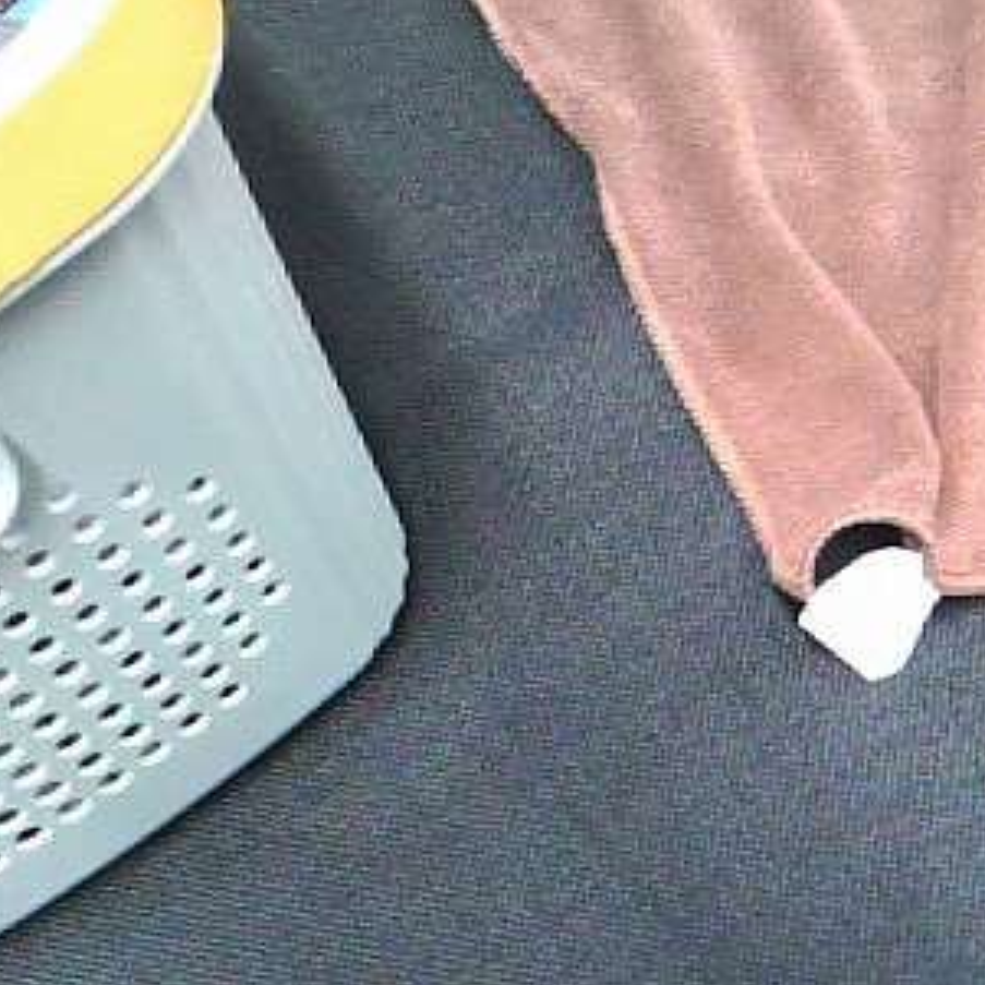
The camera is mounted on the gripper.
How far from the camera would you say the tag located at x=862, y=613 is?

About 0.373 metres from the camera.

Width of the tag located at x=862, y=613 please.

Close to 0.030 metres.

